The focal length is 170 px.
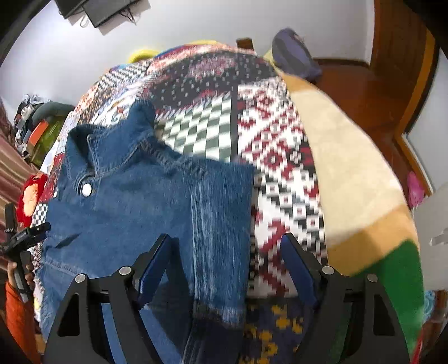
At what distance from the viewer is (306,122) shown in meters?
0.150

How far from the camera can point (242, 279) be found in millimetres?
94

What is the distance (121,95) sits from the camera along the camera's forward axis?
280 mm

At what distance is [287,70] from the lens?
0.956 metres

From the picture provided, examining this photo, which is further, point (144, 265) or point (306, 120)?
point (306, 120)

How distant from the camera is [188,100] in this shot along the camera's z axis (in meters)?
0.239

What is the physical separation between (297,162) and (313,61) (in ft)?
4.287

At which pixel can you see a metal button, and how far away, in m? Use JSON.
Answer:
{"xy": [87, 189], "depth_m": 0.191}

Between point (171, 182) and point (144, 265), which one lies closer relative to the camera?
point (144, 265)

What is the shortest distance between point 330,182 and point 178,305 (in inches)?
5.69

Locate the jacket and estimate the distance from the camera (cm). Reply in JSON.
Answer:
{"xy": [140, 202], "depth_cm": 16.2}

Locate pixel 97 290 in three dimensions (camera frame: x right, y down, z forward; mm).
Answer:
(-61, 48, 53)

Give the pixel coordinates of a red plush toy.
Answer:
(31, 196)

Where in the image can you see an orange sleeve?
(17, 308)

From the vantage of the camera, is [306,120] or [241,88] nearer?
[306,120]

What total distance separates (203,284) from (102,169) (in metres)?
0.206

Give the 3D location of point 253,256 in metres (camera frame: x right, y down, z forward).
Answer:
(0.020, 0.049, 0.116)

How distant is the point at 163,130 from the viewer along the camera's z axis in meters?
0.223

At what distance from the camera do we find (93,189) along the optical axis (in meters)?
0.191

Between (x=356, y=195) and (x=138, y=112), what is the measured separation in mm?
255

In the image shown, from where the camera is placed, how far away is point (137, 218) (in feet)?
0.505
